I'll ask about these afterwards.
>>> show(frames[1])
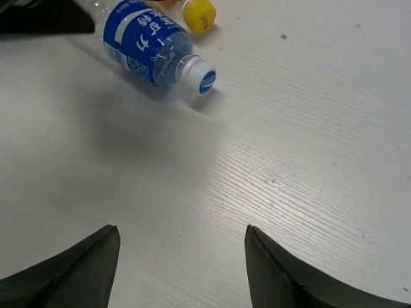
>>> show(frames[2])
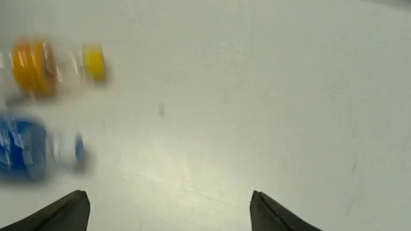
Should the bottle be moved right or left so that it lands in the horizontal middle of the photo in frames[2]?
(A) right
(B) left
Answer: A
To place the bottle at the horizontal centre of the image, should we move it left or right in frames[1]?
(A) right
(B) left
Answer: A
